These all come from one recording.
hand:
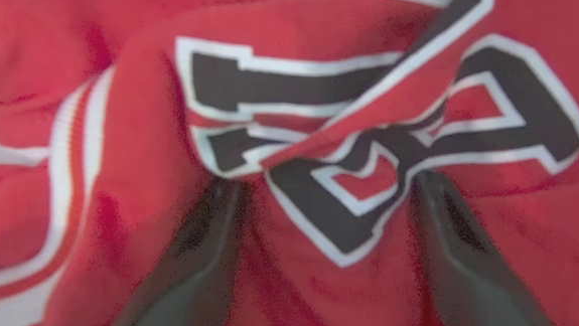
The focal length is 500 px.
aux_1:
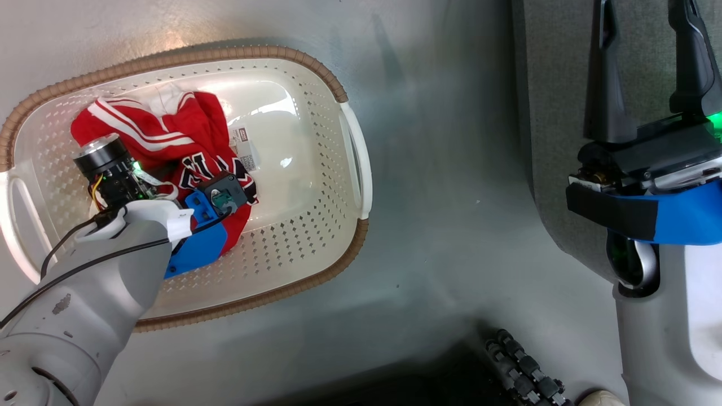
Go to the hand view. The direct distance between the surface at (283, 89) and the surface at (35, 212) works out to 6.2 centimetres.
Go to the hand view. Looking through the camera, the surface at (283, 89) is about 8.8 centimetres away.
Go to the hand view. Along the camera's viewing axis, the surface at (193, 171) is 9.9 centimetres out.
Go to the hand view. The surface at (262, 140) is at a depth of 9.2 centimetres.
